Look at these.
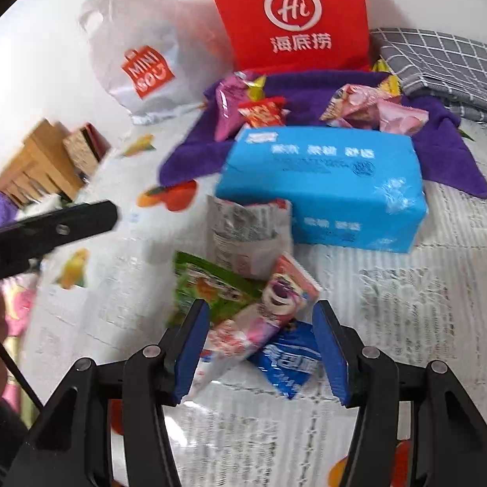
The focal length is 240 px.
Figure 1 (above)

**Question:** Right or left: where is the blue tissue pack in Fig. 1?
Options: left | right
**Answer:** right

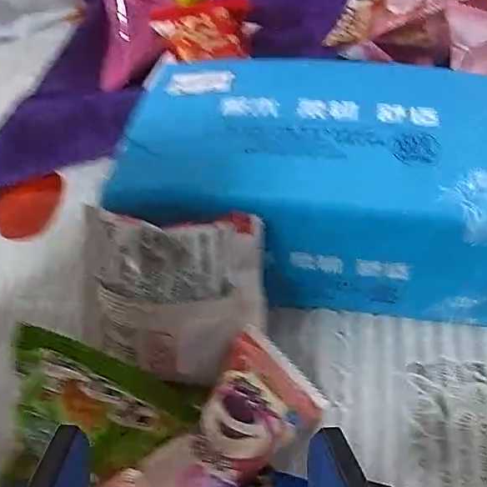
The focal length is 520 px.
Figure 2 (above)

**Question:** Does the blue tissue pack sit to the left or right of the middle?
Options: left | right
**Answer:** right

